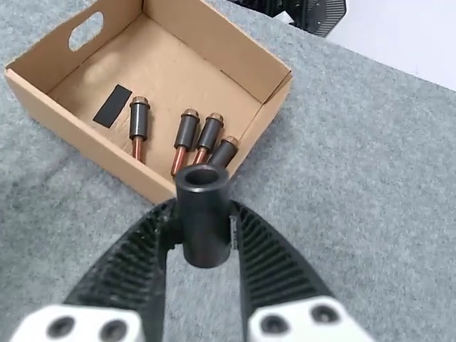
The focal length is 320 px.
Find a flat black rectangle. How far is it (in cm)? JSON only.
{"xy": [113, 106], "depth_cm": 33.0}
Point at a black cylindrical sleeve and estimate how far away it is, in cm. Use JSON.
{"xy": [205, 220], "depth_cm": 12.0}
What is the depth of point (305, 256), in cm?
35.1
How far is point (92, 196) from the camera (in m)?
0.301
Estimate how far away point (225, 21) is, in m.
0.326
